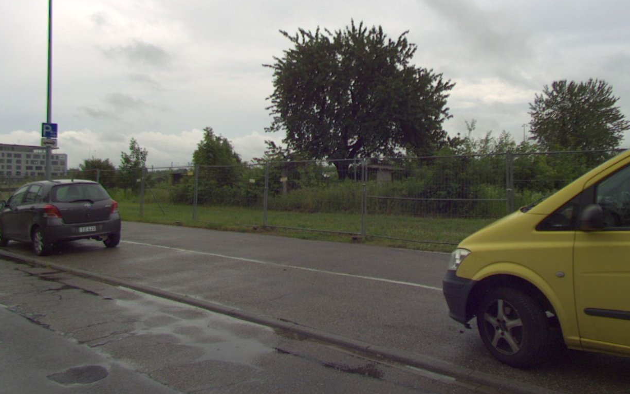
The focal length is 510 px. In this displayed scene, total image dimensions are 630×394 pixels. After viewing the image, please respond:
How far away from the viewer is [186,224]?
16.3 metres

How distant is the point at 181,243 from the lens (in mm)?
12435

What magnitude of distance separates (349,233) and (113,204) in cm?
585

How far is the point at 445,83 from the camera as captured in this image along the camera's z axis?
104 feet

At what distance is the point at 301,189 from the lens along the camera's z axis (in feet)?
81.7

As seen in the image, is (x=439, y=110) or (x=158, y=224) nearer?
(x=158, y=224)

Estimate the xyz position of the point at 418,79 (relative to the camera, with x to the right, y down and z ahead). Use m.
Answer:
(7.26, -7.97, 35.44)

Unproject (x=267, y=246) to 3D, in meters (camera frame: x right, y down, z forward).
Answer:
(-1.06, 1.09, 11.67)

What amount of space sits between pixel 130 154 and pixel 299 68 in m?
18.1

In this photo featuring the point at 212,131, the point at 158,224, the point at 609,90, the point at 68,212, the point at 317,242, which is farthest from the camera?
the point at 609,90

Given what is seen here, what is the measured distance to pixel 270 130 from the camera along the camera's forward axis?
109 feet

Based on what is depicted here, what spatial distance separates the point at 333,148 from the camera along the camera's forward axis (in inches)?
1246

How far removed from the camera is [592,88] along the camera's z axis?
6169cm

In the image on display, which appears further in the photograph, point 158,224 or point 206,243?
point 158,224

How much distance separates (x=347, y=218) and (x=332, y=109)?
12.7 meters

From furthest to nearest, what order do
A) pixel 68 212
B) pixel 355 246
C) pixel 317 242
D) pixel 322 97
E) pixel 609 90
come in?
pixel 609 90, pixel 322 97, pixel 317 242, pixel 355 246, pixel 68 212

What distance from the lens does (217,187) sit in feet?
94.2

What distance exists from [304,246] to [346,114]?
21194 millimetres

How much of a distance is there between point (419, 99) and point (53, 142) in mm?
22487

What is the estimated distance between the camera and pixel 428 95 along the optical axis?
1260 inches

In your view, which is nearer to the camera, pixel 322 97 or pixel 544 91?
pixel 322 97

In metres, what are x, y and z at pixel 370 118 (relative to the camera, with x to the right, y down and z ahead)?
(3.47, -4.71, 31.48)

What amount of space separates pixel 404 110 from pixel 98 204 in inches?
890
